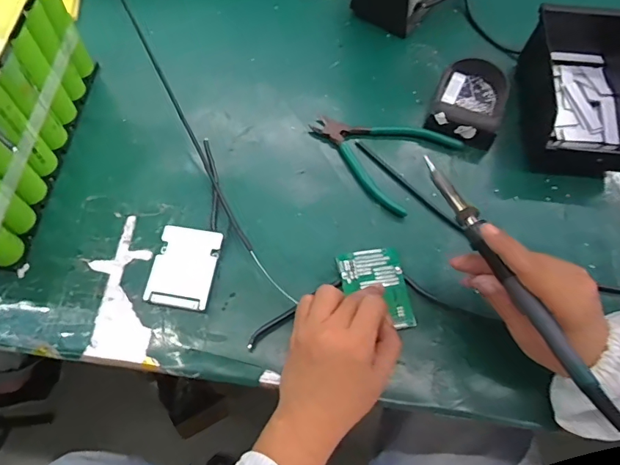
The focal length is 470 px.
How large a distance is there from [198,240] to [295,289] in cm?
10.9

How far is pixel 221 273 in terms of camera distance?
18.37 inches

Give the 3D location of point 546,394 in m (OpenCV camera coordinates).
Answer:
(0.208, 0.143, 0.430)

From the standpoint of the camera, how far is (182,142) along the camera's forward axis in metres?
0.513

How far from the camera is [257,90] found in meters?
0.562

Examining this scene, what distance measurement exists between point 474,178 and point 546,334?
21.6 cm

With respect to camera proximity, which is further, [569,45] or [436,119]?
[569,45]

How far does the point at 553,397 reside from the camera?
1.402 ft

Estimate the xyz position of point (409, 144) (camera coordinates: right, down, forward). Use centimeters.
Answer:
(10.9, -9.7, 52.8)

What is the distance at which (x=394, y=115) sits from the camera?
550mm

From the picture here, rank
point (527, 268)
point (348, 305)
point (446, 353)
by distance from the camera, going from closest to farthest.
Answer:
point (527, 268), point (348, 305), point (446, 353)

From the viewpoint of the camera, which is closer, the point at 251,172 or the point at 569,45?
the point at 251,172

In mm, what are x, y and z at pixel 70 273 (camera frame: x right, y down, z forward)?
(-238, 41, 456)

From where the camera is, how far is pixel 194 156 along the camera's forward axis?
0.506 m

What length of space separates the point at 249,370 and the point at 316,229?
6.18 inches

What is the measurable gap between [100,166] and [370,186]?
297 mm

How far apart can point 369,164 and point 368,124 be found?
5.5cm

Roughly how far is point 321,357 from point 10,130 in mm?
346

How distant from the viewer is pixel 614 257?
0.492 metres

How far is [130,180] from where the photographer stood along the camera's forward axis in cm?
50.1

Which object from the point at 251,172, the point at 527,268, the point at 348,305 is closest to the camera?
the point at 527,268

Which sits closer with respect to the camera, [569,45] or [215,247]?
[215,247]

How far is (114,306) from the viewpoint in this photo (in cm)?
44.8
